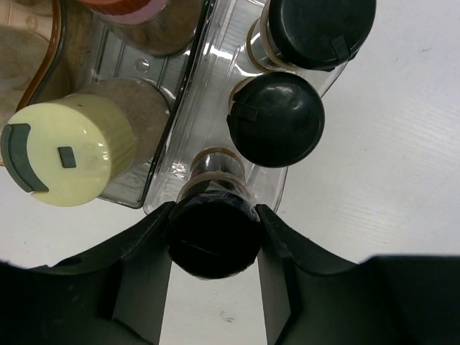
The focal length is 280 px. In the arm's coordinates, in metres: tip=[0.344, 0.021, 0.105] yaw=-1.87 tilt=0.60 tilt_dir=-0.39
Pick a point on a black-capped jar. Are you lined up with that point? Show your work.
Black-capped jar: pixel (213, 241)
Going straight down, the gripper lands at: (216, 209)
Gap right in the picture ≈ -0.001 m
Gap up in the picture ≈ 0.001 m
Picture right, in the arm's axes = (cos(yaw), sin(yaw)) = (cos(-1.87), sin(-1.87)) = (-0.295, -0.956)
Picture up, in the arm's axes = (-sin(yaw), cos(yaw)) = (0.956, -0.295)
Move = gap right × picture right + gap up × picture up = -0.001 × (-0.295, -0.956) + 0.001 × (0.956, -0.295) = (0.001, 0.001) m
Goal = tip + move = (0.344, 0.021) + (0.001, 0.001) = (0.345, 0.022) m
Distance to move = √(0.001² + 0.001²) = 0.001 m
Lined up (within 0.02 m)? 0.001 < 0.02, so yes
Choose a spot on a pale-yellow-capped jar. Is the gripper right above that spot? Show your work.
Pale-yellow-capped jar: pixel (69, 151)
Going straight down, the gripper lands at: (216, 209)
Gap right in the picture ≈ -0.061 m
Gap up in the picture ≈ 0.036 m
Picture right, in the arm's axes = (cos(yaw), sin(yaw)) = (cos(-1.87), sin(-1.87)) = (-0.295, -0.956)
Picture up, in the arm's axes = (-sin(yaw), cos(yaw)) = (0.956, -0.295)
Move = gap right × picture right + gap up × picture up = -0.061 × (-0.295, -0.956) + 0.036 × (0.956, -0.295) = (0.052, 0.048) m
Goal = tip + move = (0.344, 0.021) + (0.052, 0.048) = (0.396, 0.069) m
Distance to move = √(0.052² + 0.048²) = 0.071 m
Lined up (within 0.02 m)? 0.071 ≥ 0.02, so no
